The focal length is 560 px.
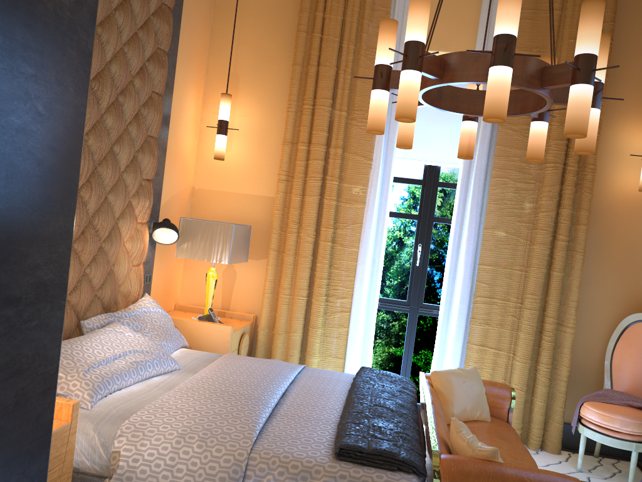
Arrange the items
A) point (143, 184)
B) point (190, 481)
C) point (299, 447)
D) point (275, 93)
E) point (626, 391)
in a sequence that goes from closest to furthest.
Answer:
point (190, 481)
point (299, 447)
point (143, 184)
point (626, 391)
point (275, 93)

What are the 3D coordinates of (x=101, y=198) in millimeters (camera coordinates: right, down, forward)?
(-1262, -311, 3201)

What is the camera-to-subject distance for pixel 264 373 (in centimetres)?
315

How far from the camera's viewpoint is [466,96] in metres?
2.88

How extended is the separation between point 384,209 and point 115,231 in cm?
206

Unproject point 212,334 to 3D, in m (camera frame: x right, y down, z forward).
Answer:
(-0.79, 0.59, 4.05)

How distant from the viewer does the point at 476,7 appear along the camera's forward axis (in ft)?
14.5

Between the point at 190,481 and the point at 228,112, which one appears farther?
the point at 228,112

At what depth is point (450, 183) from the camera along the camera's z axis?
4.72 m

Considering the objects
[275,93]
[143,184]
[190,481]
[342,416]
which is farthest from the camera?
[275,93]

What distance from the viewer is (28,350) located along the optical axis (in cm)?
90

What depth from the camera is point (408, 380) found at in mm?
3587

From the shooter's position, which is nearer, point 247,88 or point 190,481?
point 190,481

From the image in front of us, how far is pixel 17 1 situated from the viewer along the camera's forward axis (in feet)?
2.56

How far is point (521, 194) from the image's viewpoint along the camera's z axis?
14.0 ft

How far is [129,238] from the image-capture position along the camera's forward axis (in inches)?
143

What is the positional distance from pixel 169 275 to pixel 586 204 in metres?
3.28

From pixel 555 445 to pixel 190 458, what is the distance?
3.06 meters

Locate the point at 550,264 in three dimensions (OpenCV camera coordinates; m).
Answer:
(1.75, 0.09, 4.24)

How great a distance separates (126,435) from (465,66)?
2082 millimetres

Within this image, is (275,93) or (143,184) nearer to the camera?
(143,184)

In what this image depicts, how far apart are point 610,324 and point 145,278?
3.55 metres

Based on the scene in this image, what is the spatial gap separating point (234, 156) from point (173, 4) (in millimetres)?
1305
